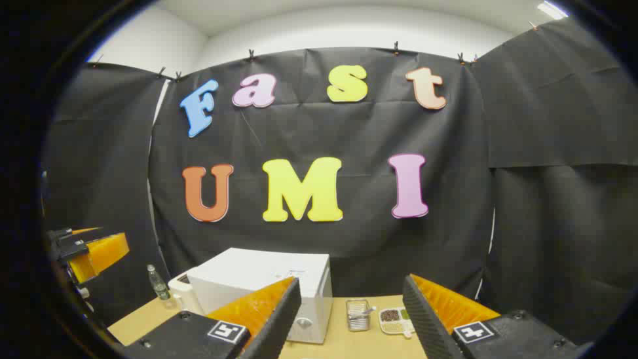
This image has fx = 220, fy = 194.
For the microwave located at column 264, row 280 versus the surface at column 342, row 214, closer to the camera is the microwave located at column 264, row 280.
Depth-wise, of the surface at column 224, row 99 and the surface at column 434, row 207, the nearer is the surface at column 434, row 207.
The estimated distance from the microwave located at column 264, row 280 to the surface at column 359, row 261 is 47.4 cm.
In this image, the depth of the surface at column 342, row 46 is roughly 93.0 cm.
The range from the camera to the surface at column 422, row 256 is 77.4 cm.
